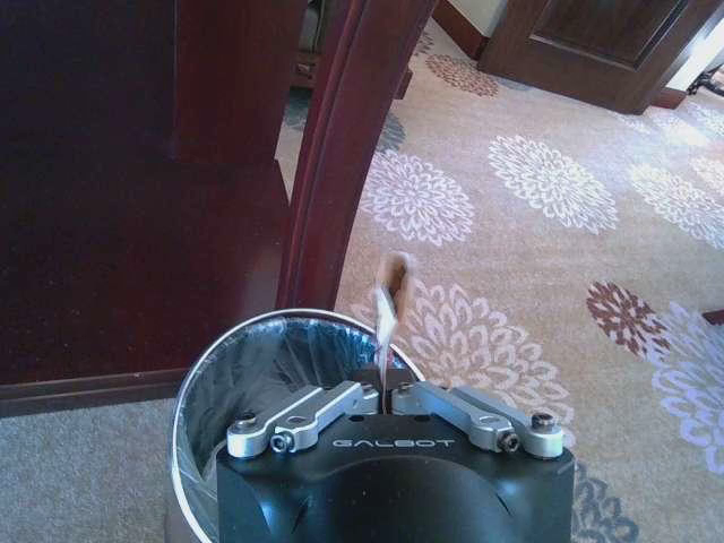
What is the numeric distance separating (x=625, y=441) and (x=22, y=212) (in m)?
1.03

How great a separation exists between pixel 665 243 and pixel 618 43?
3.052 feet

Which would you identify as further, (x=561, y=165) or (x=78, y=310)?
(x=561, y=165)

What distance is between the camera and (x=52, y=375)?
509mm

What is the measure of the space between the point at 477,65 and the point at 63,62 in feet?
4.98

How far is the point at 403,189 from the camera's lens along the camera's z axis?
1.05 metres

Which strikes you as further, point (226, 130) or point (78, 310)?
point (226, 130)

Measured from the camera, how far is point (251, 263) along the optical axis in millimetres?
690

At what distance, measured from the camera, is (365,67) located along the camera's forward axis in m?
0.34

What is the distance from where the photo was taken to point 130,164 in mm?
730

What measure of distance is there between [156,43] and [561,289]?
904 millimetres

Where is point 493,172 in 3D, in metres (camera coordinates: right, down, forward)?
(0.380, -0.285, 1.231)

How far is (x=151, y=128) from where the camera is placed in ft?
2.35

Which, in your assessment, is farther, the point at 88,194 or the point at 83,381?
the point at 88,194

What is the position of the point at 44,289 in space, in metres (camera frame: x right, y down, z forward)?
(-0.403, 0.018, 0.565)

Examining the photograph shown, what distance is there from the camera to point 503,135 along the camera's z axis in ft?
4.61

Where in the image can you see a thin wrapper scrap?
[388, 310]

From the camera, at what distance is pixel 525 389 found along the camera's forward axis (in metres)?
0.78
